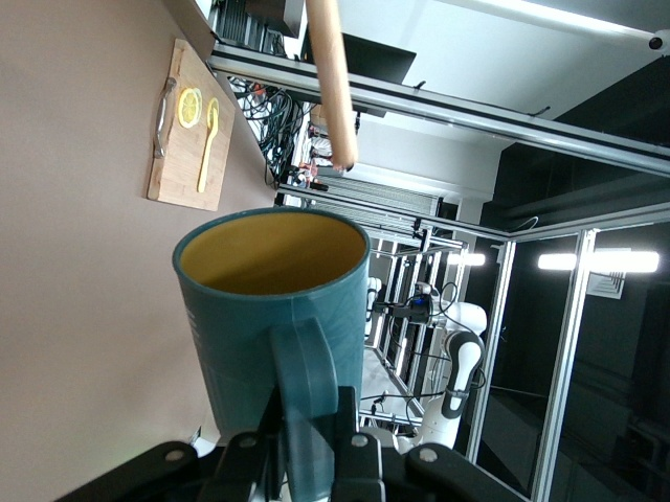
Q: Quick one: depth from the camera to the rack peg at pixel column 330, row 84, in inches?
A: Approx. 5.2 inches.
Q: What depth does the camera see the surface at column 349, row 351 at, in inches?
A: Approx. 6.4 inches.
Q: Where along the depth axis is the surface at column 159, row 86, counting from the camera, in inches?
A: Approx. 22.4 inches.
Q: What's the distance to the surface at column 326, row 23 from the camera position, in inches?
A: Approx. 4.9 inches.
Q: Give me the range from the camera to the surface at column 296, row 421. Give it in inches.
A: Approx. 5.2 inches.
